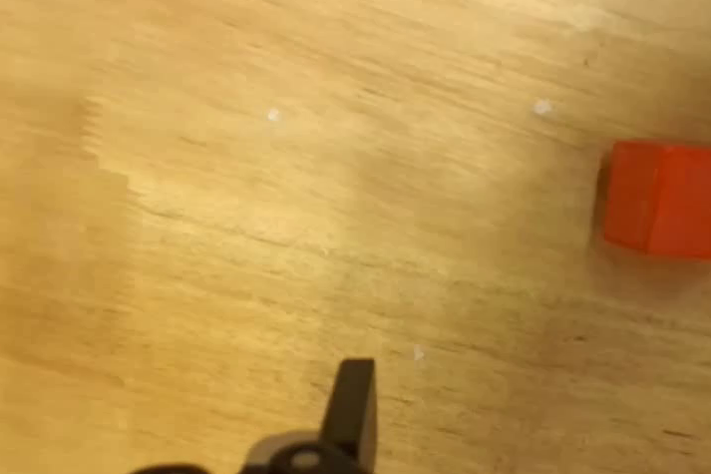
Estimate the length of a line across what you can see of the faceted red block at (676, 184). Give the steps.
Physical size ~ 3.0 cm
Edge pixels: (669, 259), (680, 143)
Size in the image = sqrt((680 - 669)**2 + (259 - 143)**2) = 117 px
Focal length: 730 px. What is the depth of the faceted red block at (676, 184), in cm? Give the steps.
Distance = focal length * physical size / size in the image = 730 * 3.0 / 117 = 18.7 cm
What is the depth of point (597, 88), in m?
0.219
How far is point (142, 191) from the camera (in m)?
0.241
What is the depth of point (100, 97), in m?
0.234
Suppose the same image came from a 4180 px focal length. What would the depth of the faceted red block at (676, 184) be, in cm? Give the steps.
Distance = focal length * physical size / size in the image = 4180 * 3.0 / 117 = 107.2 cm
